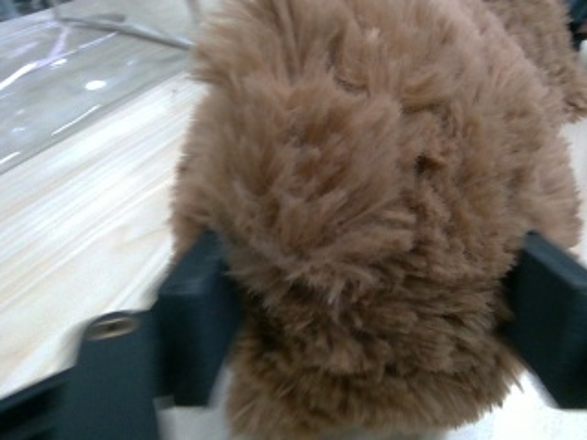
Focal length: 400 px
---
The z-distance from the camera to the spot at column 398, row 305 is 8 centimeters.
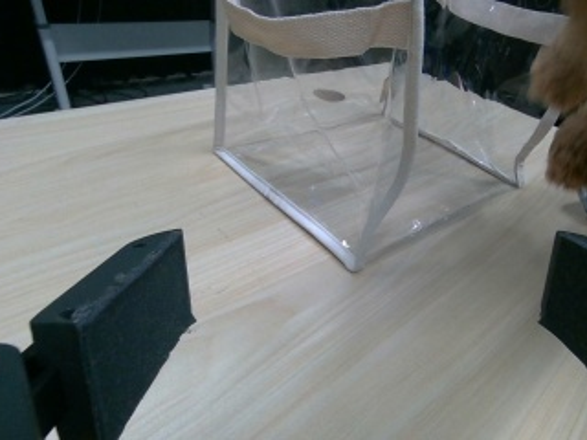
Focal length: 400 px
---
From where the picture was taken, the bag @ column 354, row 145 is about 44 centimeters away.
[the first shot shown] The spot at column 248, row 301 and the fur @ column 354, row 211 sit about 3 centimeters from each other.
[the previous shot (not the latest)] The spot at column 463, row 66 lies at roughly 7 centimeters from the camera.
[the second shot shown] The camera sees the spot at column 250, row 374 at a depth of 22 centimeters.
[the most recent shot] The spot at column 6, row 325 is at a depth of 24 centimeters.
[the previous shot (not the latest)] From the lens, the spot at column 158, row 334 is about 7 centimeters away.
